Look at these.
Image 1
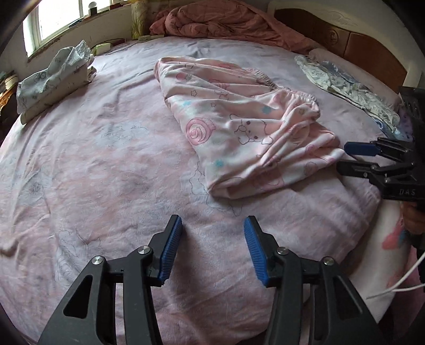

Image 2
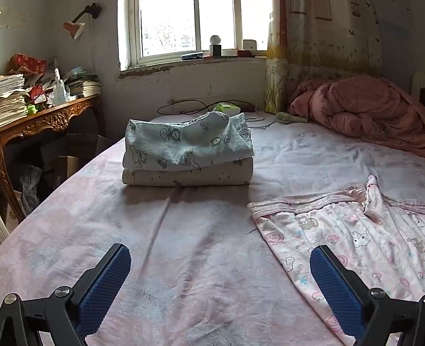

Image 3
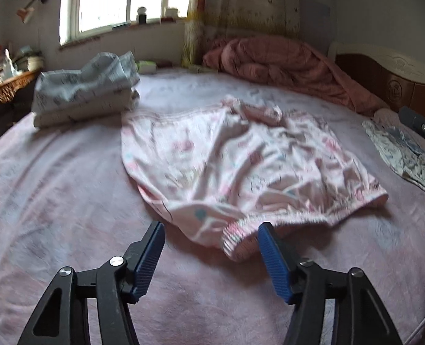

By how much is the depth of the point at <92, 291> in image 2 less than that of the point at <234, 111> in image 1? 9.7cm
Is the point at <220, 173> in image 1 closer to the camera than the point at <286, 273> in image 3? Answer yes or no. no
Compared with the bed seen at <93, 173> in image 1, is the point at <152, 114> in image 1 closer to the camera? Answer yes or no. no
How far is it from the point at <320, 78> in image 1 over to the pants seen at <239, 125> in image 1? about 45.7cm
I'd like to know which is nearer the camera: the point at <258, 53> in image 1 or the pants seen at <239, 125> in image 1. the pants seen at <239, 125> in image 1
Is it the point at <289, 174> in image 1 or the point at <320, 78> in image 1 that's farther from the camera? the point at <320, 78> in image 1
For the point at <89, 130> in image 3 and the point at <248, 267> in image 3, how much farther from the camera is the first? about 18.2cm
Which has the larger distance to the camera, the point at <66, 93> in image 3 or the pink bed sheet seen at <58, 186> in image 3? the point at <66, 93> in image 3
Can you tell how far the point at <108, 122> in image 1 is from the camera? about 20.0cm
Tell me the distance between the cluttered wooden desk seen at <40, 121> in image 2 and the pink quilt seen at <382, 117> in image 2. about 164.6cm
